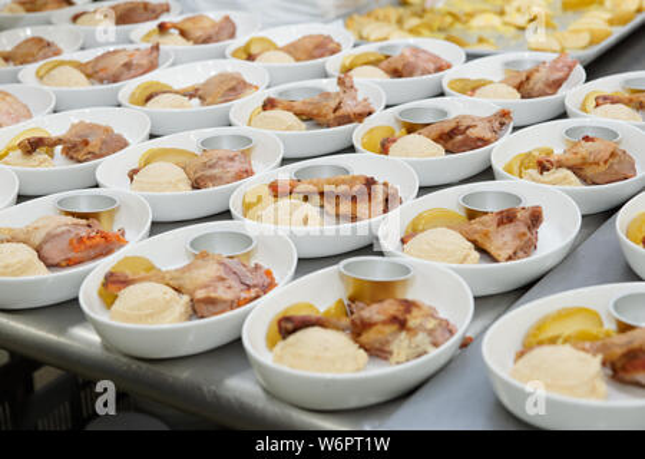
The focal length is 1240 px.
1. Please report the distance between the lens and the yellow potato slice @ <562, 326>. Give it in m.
1.190m
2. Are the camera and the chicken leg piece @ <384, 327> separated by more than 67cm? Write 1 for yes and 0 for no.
1
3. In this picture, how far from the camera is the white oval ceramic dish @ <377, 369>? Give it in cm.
119.5cm
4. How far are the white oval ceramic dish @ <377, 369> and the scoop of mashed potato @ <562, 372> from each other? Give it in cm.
18.4cm
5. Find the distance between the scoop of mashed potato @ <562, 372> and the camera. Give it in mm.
1106mm
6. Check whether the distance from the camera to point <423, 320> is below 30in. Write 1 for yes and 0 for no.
0
